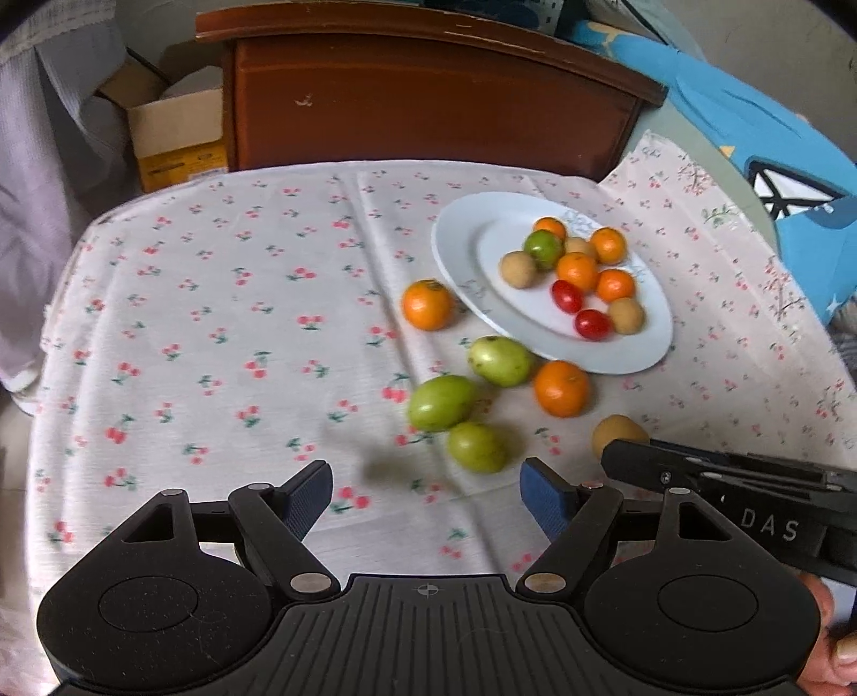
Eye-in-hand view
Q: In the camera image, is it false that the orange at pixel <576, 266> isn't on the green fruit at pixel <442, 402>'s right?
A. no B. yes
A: B
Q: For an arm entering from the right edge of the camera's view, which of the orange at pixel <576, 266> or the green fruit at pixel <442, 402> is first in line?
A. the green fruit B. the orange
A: B
